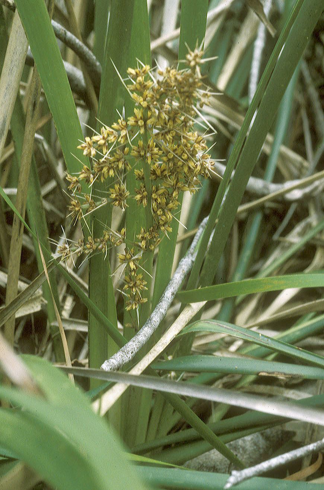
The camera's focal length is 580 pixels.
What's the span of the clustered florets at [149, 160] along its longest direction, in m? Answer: 0.125 m.
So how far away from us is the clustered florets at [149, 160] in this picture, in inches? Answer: 10.6 in.
